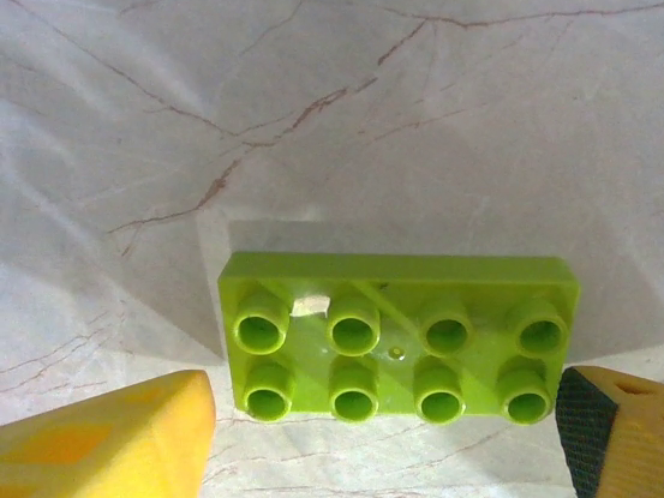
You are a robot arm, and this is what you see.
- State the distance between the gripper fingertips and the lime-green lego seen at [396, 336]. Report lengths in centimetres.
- About 1.4 cm from the lime-green lego seen at [396, 336].
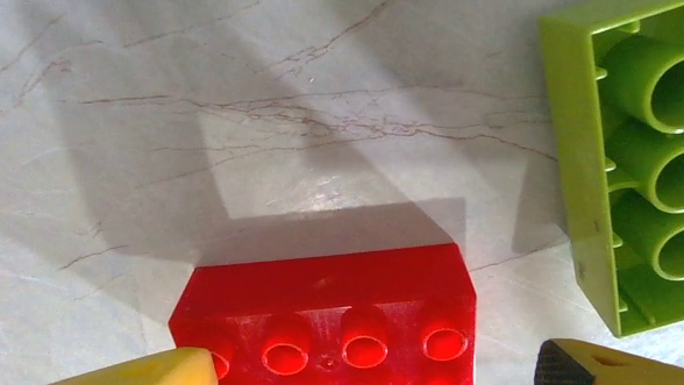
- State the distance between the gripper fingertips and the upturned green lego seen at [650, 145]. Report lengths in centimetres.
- About 6.6 cm from the upturned green lego seen at [650, 145].
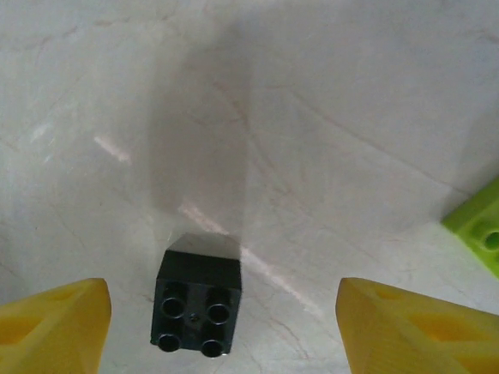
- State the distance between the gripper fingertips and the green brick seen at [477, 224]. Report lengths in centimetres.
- About 9.9 cm from the green brick seen at [477, 224].
